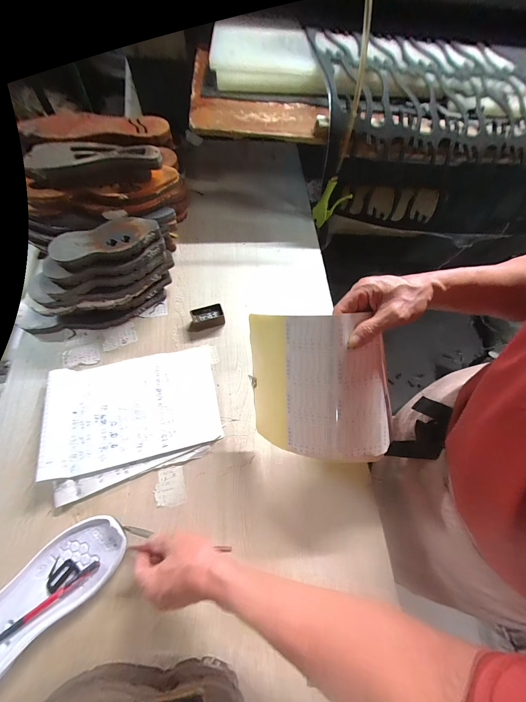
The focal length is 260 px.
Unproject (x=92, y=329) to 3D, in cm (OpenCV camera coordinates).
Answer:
(-36.9, -4.7, 56.0)

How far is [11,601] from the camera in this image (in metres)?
0.363

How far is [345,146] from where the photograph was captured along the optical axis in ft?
1.832

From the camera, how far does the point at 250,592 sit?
10.72 inches

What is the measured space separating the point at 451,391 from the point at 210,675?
1.759ft

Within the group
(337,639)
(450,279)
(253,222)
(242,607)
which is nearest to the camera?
(337,639)

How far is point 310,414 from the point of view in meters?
0.358

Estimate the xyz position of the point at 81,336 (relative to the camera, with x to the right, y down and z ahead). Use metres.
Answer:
(-0.391, -0.030, 0.558)

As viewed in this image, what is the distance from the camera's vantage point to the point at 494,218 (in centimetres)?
68.4

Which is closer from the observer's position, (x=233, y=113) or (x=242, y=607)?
(x=242, y=607)

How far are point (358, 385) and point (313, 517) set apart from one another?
10.03 inches

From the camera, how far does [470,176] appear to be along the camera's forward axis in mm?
617

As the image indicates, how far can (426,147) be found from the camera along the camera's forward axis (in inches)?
22.53

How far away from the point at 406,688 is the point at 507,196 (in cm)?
93.8

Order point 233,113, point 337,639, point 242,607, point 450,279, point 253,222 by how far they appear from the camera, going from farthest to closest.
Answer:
1. point 253,222
2. point 233,113
3. point 450,279
4. point 242,607
5. point 337,639

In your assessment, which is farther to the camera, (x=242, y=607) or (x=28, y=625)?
(x=28, y=625)

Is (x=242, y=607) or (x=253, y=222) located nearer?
(x=242, y=607)

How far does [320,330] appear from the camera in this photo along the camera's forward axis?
0.332 metres

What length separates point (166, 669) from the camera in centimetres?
35.4

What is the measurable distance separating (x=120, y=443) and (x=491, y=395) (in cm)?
54.7

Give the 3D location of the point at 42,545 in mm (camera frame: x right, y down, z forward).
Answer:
(-346, 305, 407)

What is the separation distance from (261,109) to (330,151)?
0.183 m

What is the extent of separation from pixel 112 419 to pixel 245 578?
1.139 feet
